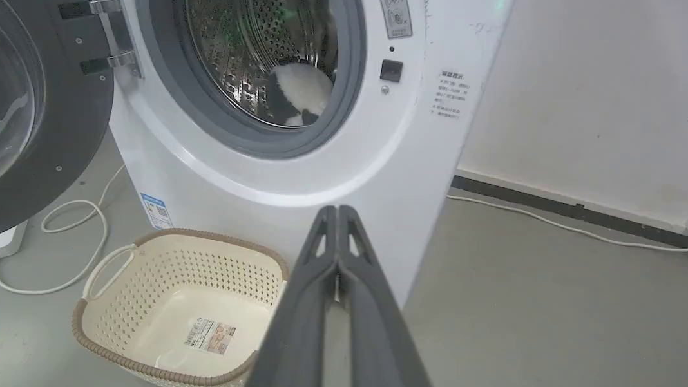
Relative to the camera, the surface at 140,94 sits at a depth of 518 millimetres.
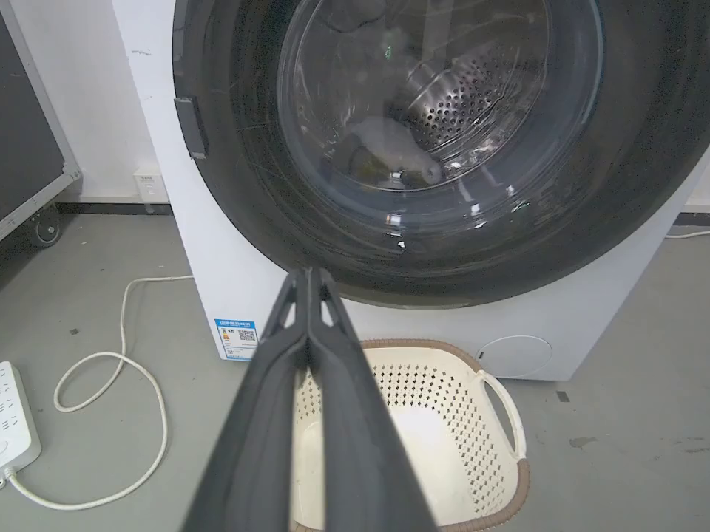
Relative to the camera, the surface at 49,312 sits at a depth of 782 millimetres.
